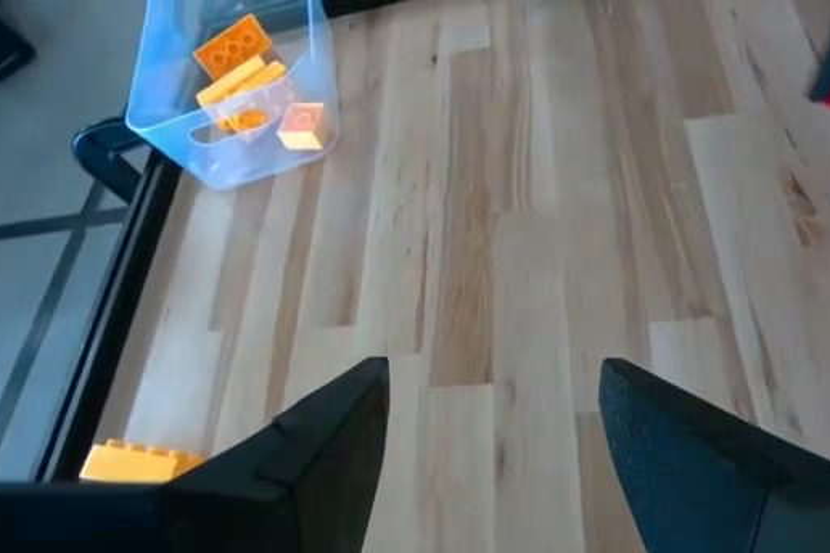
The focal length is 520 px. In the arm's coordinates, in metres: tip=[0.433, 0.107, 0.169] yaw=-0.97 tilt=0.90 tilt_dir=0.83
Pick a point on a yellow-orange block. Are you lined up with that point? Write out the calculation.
Yellow-orange block: pixel (303, 126)
Spot straight below the gripper: (576, 505)
Error right in the picture ≈ -0.167 m
Error up in the picture ≈ 0.265 m
Picture right, in the arm's axes = (cos(yaw), sin(yaw)) = (cos(-0.97), sin(-0.97)) = (0.565, -0.825)
Picture up, in the arm's axes = (-sin(yaw), cos(yaw)) = (0.825, 0.565)
Move = error right × picture right + error up × picture up = -0.167 × (0.565, -0.825) + 0.265 × (0.825, 0.565) = (0.124, 0.287) m
New position = tip + move = (0.433, 0.107) + (0.124, 0.287) = (0.557, 0.394) m
Length of the move = √(0.124² + 0.287²) = 0.313 m
Lined up (within 0.02 m)? 0.313 ≥ 0.02, so no
